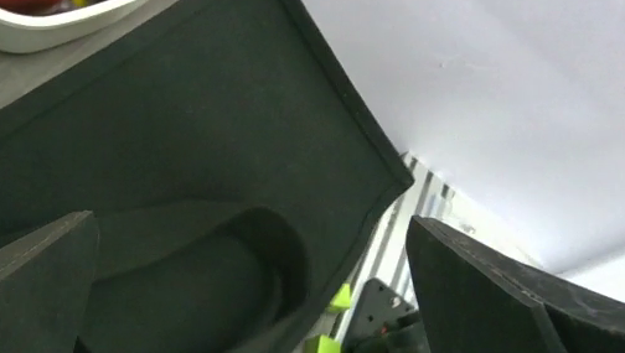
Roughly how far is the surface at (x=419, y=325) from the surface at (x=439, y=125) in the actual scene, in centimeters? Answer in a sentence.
The segment joining the surface at (x=419, y=325) and the surface at (x=439, y=125) has a length of 32.5 centimeters.
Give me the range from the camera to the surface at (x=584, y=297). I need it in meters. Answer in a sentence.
In this image, the depth of the surface at (x=584, y=297) is roughly 0.094 meters.
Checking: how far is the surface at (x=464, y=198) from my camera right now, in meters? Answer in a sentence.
The camera is separated from the surface at (x=464, y=198) by 0.767 meters.
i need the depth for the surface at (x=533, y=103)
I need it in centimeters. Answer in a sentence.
In this image, the depth of the surface at (x=533, y=103) is roughly 63.7 centimeters.
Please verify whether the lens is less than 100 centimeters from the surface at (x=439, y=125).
Yes
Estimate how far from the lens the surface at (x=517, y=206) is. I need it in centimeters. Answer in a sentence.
Measured from the camera, the surface at (x=517, y=206) is 74.3 centimeters away.
